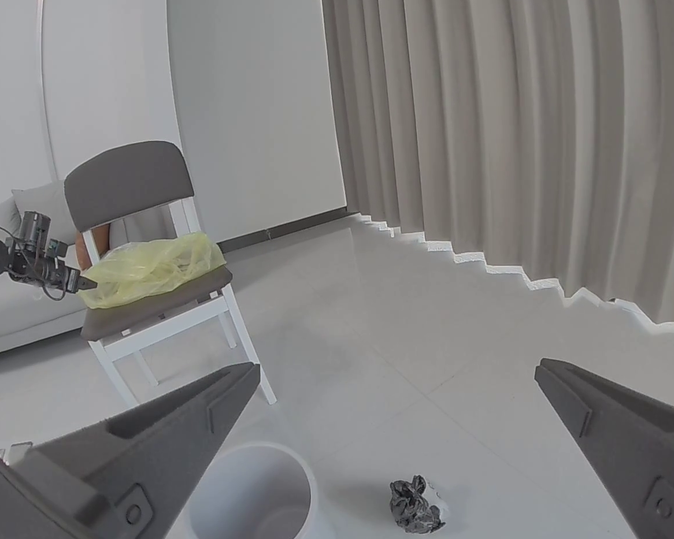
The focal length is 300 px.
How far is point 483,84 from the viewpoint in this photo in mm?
962

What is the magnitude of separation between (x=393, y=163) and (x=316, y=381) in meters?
1.35

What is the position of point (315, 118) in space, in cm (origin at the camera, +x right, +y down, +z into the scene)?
(-19.9, -115.3, 214.6)

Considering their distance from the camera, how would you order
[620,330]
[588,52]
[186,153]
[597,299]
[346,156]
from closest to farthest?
[588,52] < [620,330] < [597,299] < [186,153] < [346,156]

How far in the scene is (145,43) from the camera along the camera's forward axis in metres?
1.00

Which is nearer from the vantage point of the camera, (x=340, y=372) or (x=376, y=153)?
(x=340, y=372)

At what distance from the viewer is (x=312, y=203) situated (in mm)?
2362

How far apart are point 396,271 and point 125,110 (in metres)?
1.92

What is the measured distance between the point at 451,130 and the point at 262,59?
60.08 inches

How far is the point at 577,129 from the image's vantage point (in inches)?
27.25

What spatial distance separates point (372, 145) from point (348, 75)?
56.5 cm

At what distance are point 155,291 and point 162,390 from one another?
596 millimetres

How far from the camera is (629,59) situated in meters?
0.47

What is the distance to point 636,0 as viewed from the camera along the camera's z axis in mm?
354

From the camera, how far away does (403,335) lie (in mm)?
1075

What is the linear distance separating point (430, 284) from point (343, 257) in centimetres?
61.8

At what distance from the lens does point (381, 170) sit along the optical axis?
186.6 cm

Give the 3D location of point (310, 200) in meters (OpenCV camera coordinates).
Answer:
(-0.217, -0.537, 2.352)

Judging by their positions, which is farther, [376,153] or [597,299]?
[376,153]

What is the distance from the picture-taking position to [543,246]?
103.1 cm

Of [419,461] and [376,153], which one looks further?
[376,153]

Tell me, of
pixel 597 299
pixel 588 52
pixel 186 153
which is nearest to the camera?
pixel 588 52

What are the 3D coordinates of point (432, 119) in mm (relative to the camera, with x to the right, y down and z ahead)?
(479, -767, 1363)
